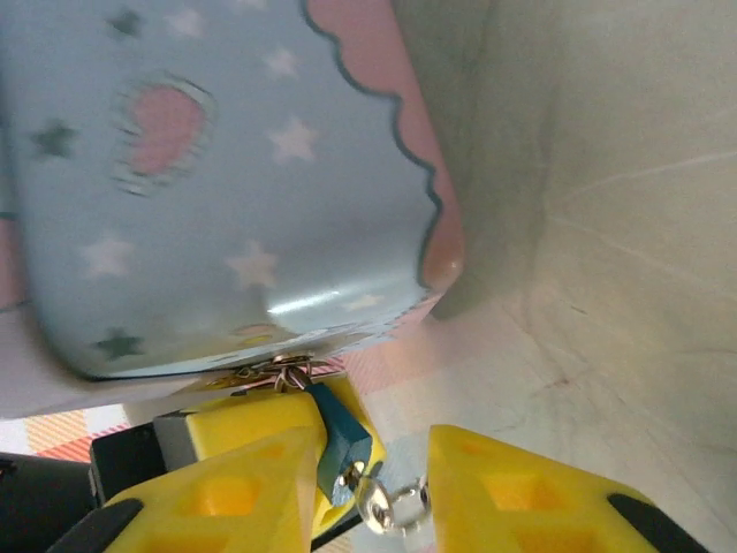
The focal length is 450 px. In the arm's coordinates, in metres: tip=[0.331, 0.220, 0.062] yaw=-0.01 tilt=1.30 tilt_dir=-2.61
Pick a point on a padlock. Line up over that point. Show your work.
Padlock: at (341, 444)
Going straight down, the gripper lands at: (592, 370)
Error right in the picture ~ -0.010 m
Error up in the picture ~ -0.028 m
Picture right, in the arm's axes = (cos(yaw), sin(yaw)) = (cos(-0.01), sin(-0.01)) = (1.000, -0.010)
Picture up, in the arm's axes = (-sin(yaw), cos(yaw)) = (0.010, 1.000)
Move = error right * picture right + error up * picture up = -0.010 * (1.000, -0.010) + (-0.028) * (0.010, 1.000) = (-0.010, -0.028) m
Goal = tip + move = (0.331, 0.220) + (-0.010, -0.028) = (0.321, 0.192) m
Length of the move = sqrt((-0.010)**2 + (-0.028)**2) = 0.030 m
Lined up before the move (within 0.02 m)? 0.030 >= 0.02, so no
